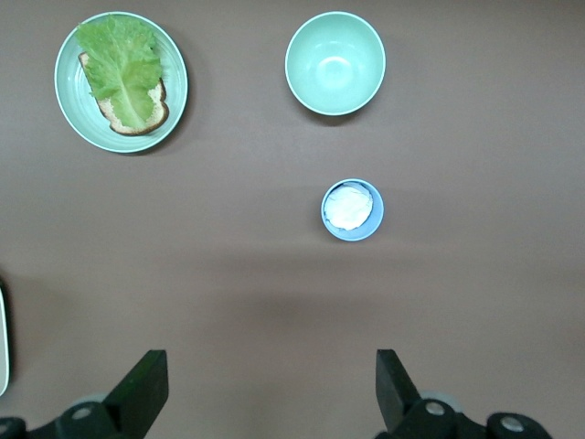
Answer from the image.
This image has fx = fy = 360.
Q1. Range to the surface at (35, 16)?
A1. about 53.6 cm

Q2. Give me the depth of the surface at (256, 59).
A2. about 53.1 cm

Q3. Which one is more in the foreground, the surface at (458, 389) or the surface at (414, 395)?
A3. the surface at (414, 395)

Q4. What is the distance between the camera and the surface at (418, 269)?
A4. about 56.1 cm

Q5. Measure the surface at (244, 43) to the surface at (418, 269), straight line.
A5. about 43.8 cm

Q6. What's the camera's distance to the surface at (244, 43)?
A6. about 52.8 cm

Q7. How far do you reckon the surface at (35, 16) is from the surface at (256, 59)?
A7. about 34.3 cm

